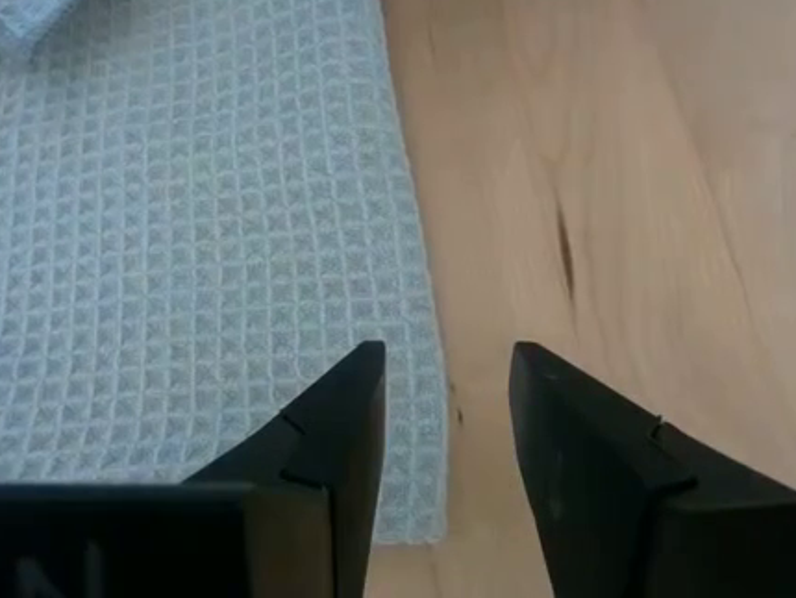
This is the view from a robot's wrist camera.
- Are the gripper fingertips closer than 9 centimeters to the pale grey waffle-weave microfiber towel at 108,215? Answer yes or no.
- No
